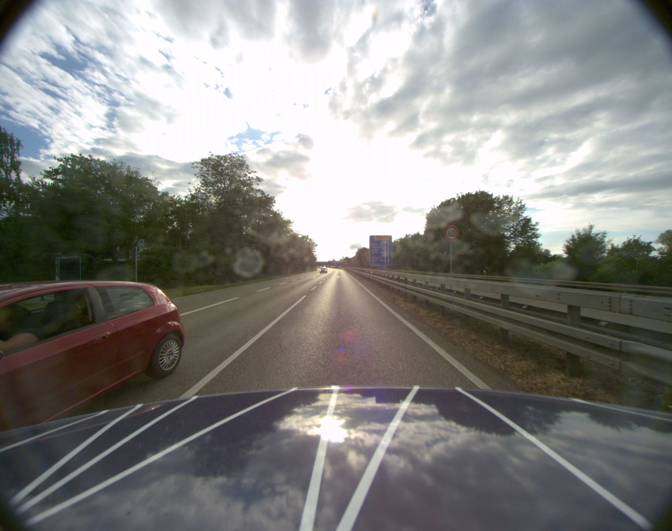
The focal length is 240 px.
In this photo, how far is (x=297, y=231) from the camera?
6112cm

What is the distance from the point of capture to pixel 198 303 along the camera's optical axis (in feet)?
38.9

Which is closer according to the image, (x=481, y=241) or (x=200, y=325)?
(x=200, y=325)

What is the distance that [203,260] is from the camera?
24.0 m

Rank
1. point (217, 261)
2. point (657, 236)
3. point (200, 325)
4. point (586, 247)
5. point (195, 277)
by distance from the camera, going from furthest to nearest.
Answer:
point (657, 236) → point (586, 247) → point (217, 261) → point (195, 277) → point (200, 325)

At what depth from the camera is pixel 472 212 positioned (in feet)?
96.2

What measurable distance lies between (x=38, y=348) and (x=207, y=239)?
3200cm

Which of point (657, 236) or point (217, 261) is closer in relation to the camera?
point (217, 261)

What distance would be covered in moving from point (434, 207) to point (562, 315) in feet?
124

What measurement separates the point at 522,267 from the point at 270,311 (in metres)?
34.4

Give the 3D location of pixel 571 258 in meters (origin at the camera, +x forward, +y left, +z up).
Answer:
(29.25, -28.95, 1.26)

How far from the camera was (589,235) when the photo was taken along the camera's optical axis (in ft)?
91.2

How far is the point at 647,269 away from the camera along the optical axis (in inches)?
850

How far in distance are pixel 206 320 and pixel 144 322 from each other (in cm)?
502

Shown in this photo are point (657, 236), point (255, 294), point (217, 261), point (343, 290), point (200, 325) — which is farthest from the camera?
point (657, 236)

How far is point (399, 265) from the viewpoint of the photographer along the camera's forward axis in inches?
2747

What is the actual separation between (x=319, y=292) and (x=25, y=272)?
27273 millimetres

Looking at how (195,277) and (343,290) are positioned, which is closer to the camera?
(343,290)

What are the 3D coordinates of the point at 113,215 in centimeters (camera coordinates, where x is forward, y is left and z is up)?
(2774, 2631, 621)

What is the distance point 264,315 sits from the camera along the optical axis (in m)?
8.37

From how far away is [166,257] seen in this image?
1946 centimetres

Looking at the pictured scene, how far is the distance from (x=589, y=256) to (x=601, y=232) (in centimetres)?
342

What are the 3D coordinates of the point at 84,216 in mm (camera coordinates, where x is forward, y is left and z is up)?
(26177, 28075, 5696)
